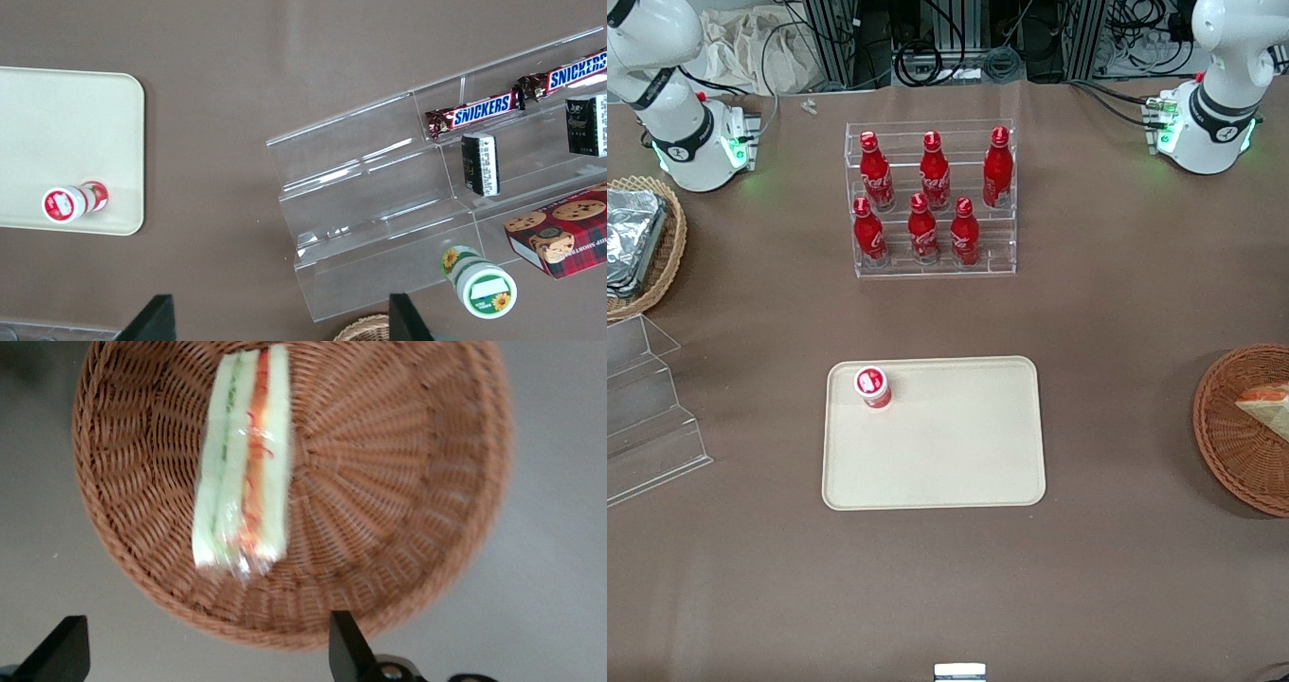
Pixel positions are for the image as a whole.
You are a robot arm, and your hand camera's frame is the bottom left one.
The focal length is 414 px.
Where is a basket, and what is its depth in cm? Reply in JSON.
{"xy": [406, 430], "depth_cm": 30.8}
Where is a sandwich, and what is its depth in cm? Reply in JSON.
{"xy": [246, 463], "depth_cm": 25.0}
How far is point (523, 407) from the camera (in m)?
0.309
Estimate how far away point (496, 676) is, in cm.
36.2
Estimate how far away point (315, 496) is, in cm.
32.7
